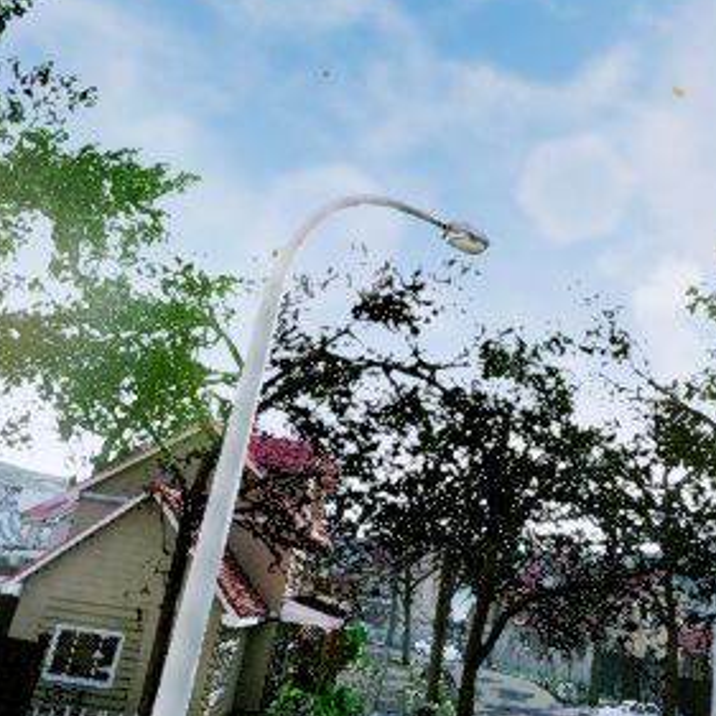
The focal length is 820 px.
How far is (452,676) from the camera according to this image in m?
61.1

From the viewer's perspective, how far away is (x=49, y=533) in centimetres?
8583

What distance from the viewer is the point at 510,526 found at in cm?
2057

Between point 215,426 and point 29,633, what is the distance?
8.95 metres

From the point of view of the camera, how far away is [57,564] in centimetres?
2767

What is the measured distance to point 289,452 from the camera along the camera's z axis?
33.8 meters

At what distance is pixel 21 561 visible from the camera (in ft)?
290

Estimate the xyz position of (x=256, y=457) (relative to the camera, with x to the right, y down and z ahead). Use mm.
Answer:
(-3585, 3375, 33513)

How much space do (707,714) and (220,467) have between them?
46.7m

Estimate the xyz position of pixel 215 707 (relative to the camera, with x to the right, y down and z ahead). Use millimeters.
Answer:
(-3953, 10103, 28038)

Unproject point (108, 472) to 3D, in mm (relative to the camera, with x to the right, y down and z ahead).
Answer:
(-8847, 3721, 33037)

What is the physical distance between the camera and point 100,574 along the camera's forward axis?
1082 inches

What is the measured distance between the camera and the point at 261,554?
32.2m

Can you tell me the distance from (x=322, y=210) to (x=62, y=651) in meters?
27.4

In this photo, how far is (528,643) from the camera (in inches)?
3249
